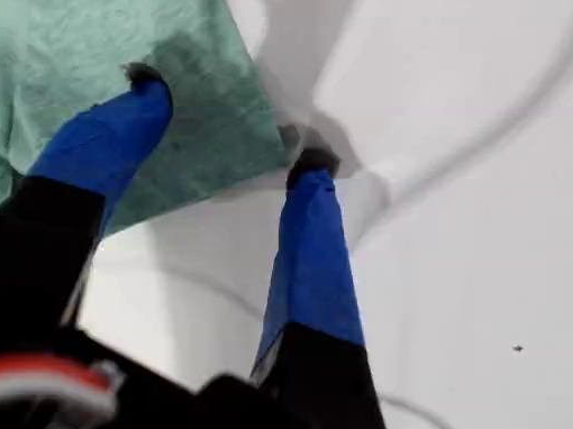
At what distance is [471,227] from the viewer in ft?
0.641

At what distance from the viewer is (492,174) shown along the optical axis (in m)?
0.187

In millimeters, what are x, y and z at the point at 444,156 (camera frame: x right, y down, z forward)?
(54, -20, 188)

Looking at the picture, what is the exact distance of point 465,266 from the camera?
0.662 ft

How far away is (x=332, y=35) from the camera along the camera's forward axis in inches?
7.14

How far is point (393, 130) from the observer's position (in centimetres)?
18.9

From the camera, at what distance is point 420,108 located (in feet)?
0.603

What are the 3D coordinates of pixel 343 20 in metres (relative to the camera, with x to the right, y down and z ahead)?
(0.018, -0.063, 0.179)

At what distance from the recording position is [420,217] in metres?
0.198

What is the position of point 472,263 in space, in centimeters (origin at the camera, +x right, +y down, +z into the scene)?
(6.8, 1.8, 20.0)

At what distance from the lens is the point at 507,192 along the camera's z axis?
188mm

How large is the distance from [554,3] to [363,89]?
0.061 m

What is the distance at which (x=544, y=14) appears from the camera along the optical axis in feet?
0.543
